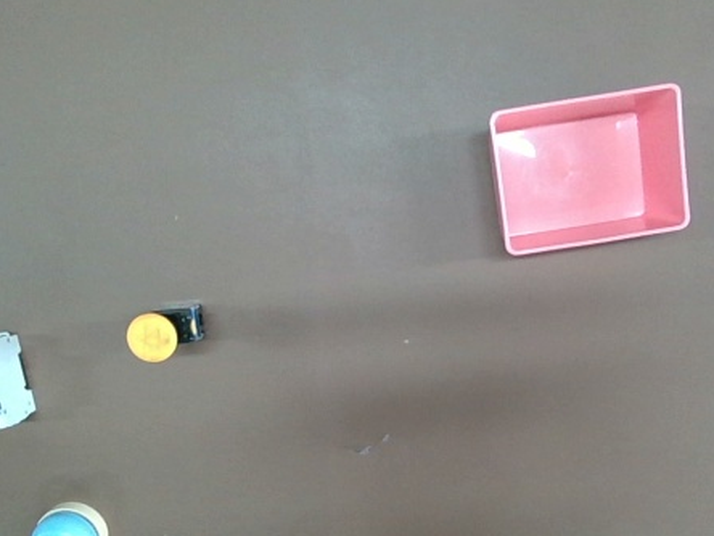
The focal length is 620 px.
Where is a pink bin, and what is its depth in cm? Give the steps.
Location: (589, 168)
Opposite edges: (497, 185), (684, 155)
Span in pixels = sqrt((684 - 497)^2 + (185 - 155)^2) = 189 px
True span: about 15.0 cm
Depth = focal length * true span / span in pixels = 620 * 15.0 / 189 = 49.2 cm
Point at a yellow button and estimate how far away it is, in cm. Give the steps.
Location: (153, 338)
Opposite edges: (133, 319), (170, 356)
Span in pixels = sqrt((170 - 133)^2 + (356 - 319)^2) = 52 px
True span: about 4.0 cm
Depth = focal length * true span / span in pixels = 620 * 4.0 / 52 = 47.7 cm
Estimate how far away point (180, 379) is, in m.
0.571
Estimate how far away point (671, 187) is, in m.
0.493
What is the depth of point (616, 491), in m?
0.598
